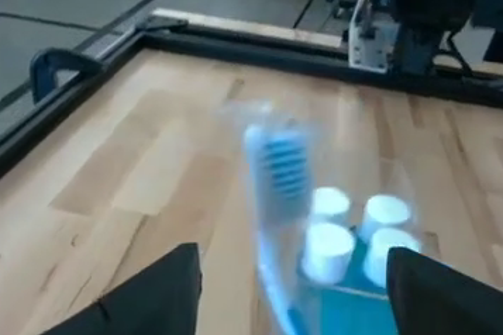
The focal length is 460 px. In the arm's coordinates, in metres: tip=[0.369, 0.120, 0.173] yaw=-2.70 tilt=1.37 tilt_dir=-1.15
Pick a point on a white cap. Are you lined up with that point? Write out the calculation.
White cap: at (328, 238)
Where the gripper would land if lowered vertically: below the image
Gap right in the image ≈ 0.029 m
Gap up in the image ≈ 0.086 m
Image right, in the arm's axes = (cos(yaw), sin(yaw)) = (cos(-2.70), sin(-2.70)) = (-0.904, -0.427)
Image up, in the arm's axes = (-sin(yaw), cos(yaw)) = (0.427, -0.904)
Move = gap right × image right + gap up × image up = 0.029 × (-0.904, -0.427) + 0.086 × (0.427, -0.904) = (0.011, -0.090) m
Goal = tip + move = (0.369, 0.120) + (0.011, -0.090) = (0.380, 0.030) m
Distance to move = √(0.011² + (-0.090)²) = 0.091 m
Lined up (within 0.02 m)? 0.091 ≥ 0.02, so no
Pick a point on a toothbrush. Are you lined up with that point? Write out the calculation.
Toothbrush: at (275, 147)
Where the gripper would land if lowered vertically: below the image
Gap right in the image ≈ -0.006 m
Gap up in the image ≈ 0.022 m
Image right, in the arm's axes = (cos(yaw), sin(yaw)) = (cos(-2.70), sin(-2.70)) = (-0.904, -0.427)
Image up, in the arm's axes = (-sin(yaw), cos(yaw)) = (0.427, -0.904)
Move = gap right × image right + gap up × image up = -0.006 × (-0.904, -0.427) + 0.022 × (0.427, -0.904) = (0.015, -0.017) m
Goal = tip + move = (0.369, 0.120) + (0.015, -0.017) = (0.384, 0.103) m
Distance to move = √(0.015² + (-0.017)²) = 0.023 m
Lined up (within 0.02 m)? 0.023 ≥ 0.02, so no
